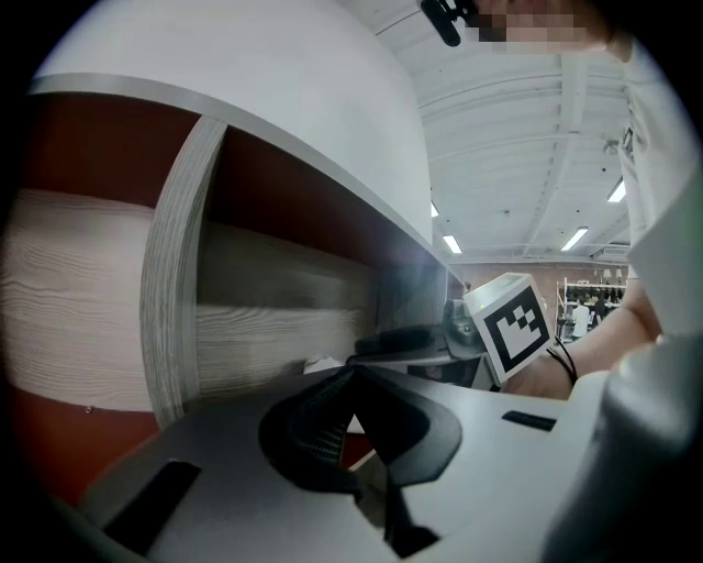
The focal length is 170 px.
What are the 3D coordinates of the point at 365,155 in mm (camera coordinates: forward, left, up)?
(311, -31, 275)

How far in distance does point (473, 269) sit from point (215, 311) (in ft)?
18.358

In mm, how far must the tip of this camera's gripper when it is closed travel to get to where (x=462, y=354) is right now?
82

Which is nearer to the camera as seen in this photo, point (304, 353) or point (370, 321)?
point (304, 353)

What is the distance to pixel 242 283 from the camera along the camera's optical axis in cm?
16.2

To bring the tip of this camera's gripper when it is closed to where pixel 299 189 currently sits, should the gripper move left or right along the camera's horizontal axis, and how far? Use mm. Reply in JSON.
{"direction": "left", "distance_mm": 39}

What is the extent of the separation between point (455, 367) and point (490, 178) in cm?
272.9

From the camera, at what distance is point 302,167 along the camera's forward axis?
0.070 metres

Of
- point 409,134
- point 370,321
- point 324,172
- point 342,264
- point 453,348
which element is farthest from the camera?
point 409,134

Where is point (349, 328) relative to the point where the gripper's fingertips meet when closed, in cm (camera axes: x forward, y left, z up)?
(17.2, 1.0, -2.9)

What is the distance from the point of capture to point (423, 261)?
0.236 meters

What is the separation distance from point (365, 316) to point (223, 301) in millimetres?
234

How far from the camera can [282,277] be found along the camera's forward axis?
0.647 ft

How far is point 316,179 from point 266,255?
0.433ft

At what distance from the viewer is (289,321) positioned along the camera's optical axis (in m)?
0.204

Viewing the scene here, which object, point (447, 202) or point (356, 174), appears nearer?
point (356, 174)

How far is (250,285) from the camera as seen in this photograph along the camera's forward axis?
16.9cm

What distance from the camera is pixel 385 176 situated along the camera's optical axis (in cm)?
36.5

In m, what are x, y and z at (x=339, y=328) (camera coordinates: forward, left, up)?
(0.265, 0.018, -0.077)

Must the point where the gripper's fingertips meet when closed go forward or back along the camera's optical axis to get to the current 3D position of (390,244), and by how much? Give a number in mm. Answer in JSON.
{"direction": "forward", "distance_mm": 71}

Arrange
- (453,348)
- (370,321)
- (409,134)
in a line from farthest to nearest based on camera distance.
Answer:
(409,134), (370,321), (453,348)

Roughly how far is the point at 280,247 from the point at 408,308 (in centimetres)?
23.2

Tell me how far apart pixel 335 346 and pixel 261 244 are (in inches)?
7.41

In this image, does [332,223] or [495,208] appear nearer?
[332,223]

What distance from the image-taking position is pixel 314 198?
10.0 cm

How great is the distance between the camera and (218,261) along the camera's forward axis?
14.2cm

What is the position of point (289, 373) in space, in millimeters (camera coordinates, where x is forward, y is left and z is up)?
(200, 83, -125)
